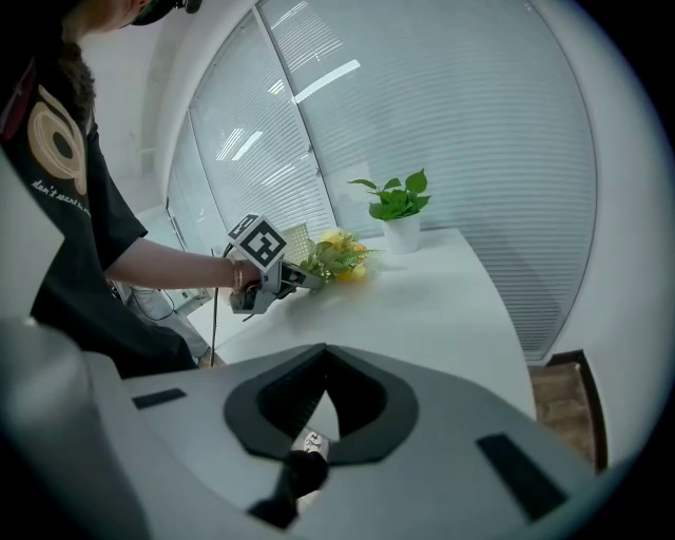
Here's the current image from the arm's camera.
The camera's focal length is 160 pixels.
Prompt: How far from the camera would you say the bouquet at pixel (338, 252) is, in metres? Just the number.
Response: 0.333

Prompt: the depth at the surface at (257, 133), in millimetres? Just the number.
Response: 645

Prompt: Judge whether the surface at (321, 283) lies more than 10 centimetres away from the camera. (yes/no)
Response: yes

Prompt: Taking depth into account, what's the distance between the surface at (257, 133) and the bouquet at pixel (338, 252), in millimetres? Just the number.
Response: 849

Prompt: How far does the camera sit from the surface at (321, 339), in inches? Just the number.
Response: 8.6

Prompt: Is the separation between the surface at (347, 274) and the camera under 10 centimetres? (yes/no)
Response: no

